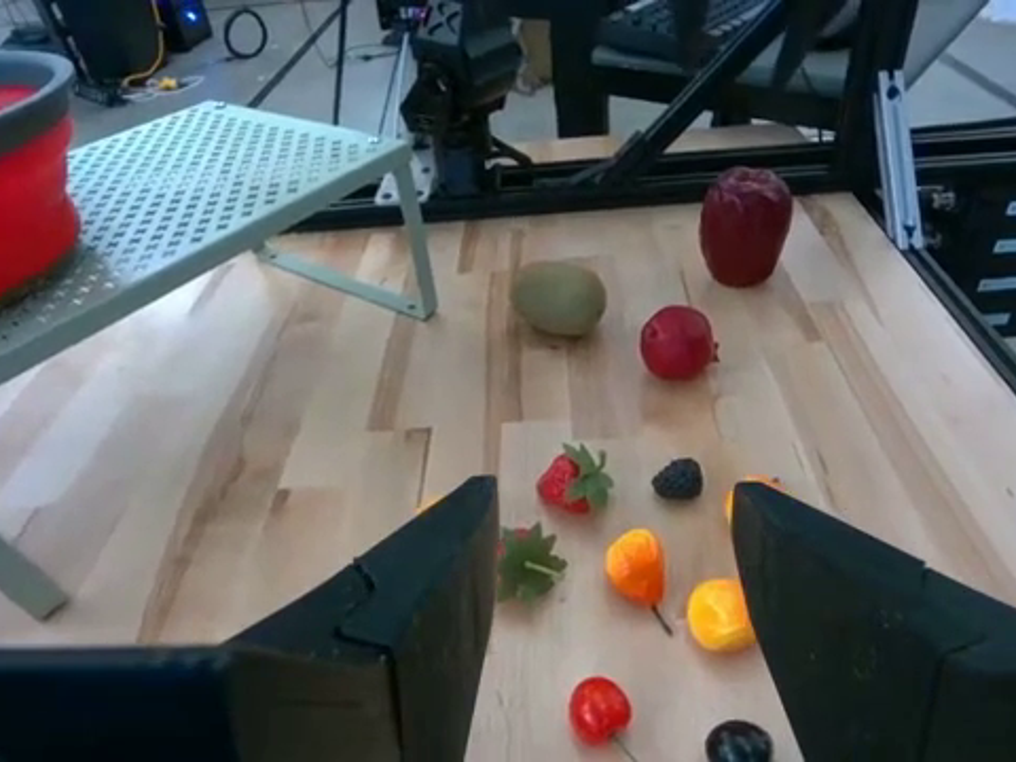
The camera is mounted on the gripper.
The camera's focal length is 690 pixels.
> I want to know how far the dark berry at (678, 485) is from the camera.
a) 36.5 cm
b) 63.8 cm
a
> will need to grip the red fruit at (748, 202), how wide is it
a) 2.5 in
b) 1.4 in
a
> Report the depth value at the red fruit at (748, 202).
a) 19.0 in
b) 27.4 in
a
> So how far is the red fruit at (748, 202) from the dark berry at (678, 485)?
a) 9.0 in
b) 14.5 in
a
